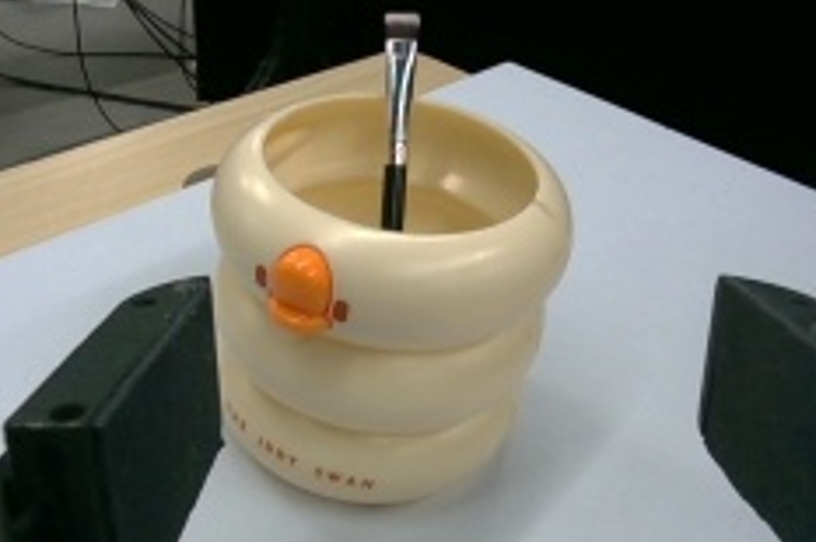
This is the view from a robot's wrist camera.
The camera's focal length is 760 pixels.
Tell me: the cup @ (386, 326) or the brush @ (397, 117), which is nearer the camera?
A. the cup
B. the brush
A. the cup
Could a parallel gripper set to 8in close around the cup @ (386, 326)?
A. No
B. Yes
B. Yes
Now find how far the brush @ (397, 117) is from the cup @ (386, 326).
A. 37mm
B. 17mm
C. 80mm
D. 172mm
C. 80mm
